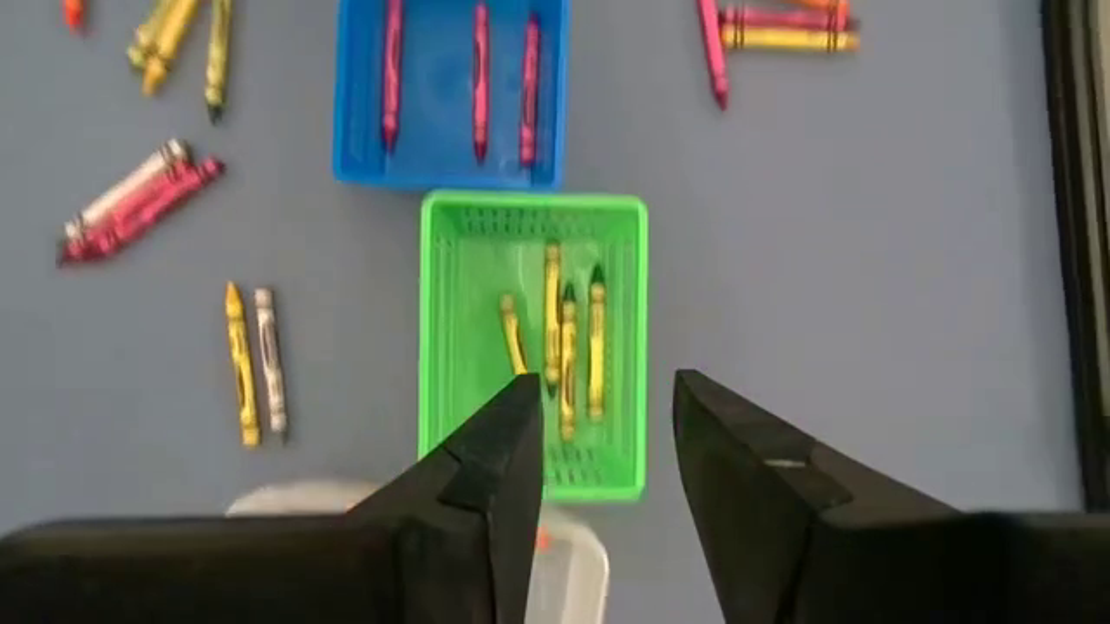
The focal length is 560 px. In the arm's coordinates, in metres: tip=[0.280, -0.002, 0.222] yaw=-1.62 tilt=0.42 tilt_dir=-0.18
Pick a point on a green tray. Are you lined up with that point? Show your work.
Green tray: at (533, 338)
Where the gripper would land: (547, 363)
Error right in the picture ≈ -0.009 m
Error up in the picture ≈ 0.015 m
Picture right, in the arm's axes = (cos(yaw), sin(yaw)) = (cos(-1.62), sin(-1.62)) = (-0.049, -0.999)
Picture up, in the arm's axes = (-sin(yaw), cos(yaw)) = (0.999, -0.049)
Move = error right × picture right + error up × picture up = -0.009 × (-0.049, -0.999) + 0.015 × (0.999, -0.049) = (0.015, 0.008) m
Goal = tip + move = (0.280, -0.002) + (0.015, 0.008) = (0.295, 0.006) m
Length of the move = √(0.015² + 0.008²) = 0.017 m
Lined up (within 0.02 m)? 0.017 < 0.02, so yes
